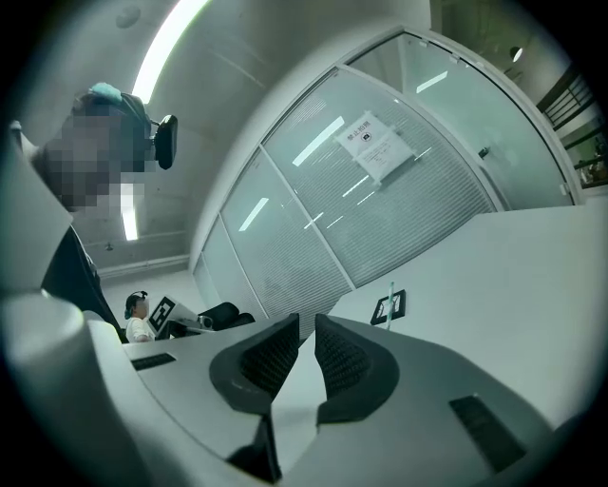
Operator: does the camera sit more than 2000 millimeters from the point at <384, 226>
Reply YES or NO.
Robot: NO
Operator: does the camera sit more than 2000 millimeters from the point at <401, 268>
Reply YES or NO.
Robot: NO
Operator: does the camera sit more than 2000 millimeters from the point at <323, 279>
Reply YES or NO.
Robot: NO
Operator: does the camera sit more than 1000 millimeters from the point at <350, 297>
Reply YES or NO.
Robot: NO
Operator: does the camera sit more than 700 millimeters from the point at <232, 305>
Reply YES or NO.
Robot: YES
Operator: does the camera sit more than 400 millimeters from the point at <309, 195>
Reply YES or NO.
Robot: YES
